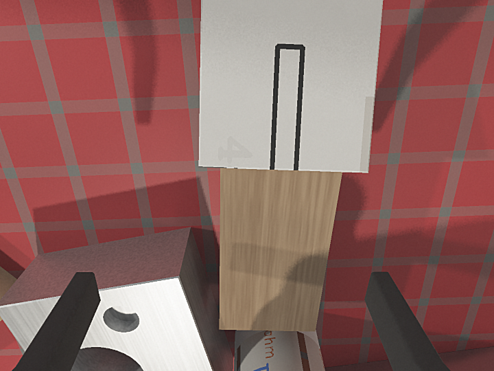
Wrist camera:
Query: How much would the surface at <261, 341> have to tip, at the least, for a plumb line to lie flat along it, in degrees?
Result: approximately 0 deg
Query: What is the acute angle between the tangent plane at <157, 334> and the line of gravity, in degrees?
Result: approximately 90 deg
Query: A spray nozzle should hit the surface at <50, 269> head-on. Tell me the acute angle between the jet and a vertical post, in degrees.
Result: approximately 90 deg
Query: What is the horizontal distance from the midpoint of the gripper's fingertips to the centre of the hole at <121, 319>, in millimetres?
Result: approximately 55 mm
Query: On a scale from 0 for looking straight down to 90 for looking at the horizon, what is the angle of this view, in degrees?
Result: approximately 26 deg
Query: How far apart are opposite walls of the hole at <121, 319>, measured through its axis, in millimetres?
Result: approximately 14 mm
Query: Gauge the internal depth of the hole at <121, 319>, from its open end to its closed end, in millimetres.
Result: approximately 6 mm
